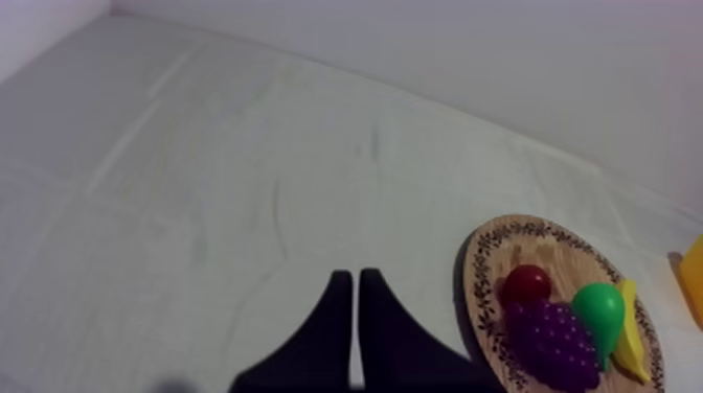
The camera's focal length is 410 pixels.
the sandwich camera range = sandwich not found
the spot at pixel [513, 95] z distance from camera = 671 millimeters
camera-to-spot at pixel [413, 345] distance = 77 millimeters
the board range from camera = 408 millimeters
